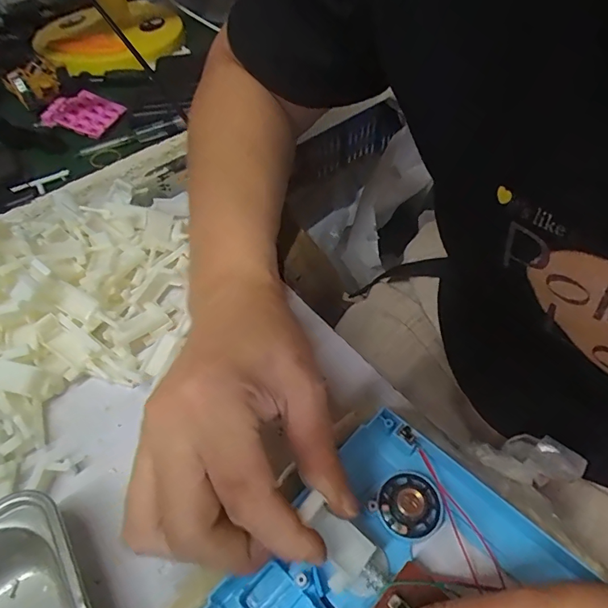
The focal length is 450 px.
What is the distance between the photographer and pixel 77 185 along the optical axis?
0.421m

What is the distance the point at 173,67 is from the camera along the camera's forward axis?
571 millimetres

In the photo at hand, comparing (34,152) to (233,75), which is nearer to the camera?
(233,75)

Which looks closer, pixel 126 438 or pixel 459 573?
pixel 459 573

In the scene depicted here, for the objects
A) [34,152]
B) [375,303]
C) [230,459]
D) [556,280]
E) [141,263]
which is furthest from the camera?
[34,152]

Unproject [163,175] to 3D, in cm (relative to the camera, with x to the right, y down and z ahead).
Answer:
(-13.6, -12.4, 43.9)

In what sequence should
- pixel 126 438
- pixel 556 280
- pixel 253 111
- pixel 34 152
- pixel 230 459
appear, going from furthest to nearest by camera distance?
pixel 34 152, pixel 253 111, pixel 126 438, pixel 556 280, pixel 230 459

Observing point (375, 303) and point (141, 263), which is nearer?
point (141, 263)

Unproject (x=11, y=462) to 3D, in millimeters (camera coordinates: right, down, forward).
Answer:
(-174, 94, 270)

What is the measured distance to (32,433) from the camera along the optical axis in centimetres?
27.8

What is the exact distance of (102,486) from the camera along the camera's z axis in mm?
268

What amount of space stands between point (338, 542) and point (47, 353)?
232mm

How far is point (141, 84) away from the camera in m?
0.569

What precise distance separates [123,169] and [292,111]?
0.191 meters

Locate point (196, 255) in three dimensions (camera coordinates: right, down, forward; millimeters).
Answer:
(-57, -26, 243)

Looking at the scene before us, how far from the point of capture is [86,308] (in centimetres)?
30.6

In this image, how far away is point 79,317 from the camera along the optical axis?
0.304 m

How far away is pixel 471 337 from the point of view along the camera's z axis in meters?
0.412

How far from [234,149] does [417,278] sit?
209mm

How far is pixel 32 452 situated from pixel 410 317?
0.965 feet

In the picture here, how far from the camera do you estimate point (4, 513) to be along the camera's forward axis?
8.74 inches

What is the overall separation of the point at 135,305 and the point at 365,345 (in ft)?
0.627

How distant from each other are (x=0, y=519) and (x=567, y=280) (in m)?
0.282
